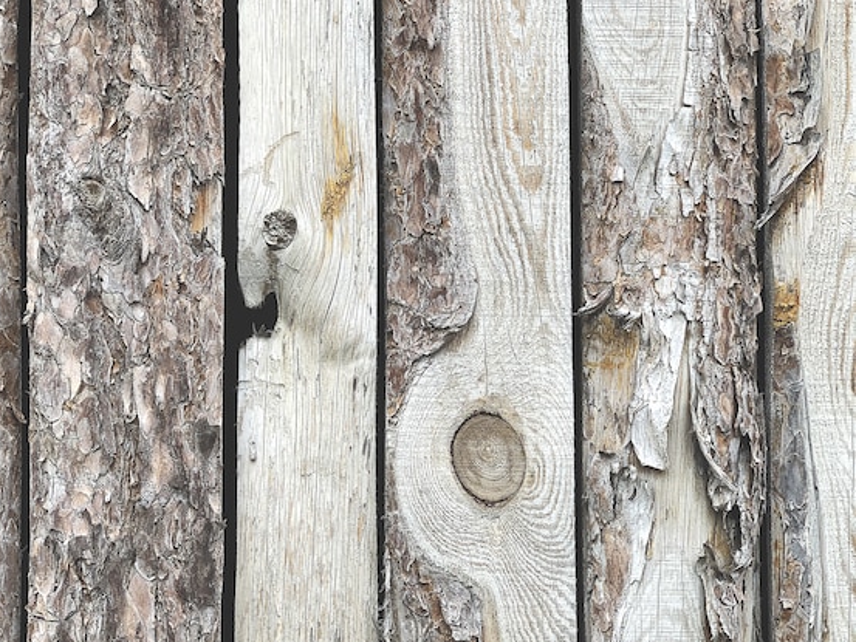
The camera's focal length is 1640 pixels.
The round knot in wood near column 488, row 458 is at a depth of 960mm.
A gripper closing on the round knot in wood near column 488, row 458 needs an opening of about 42mm.
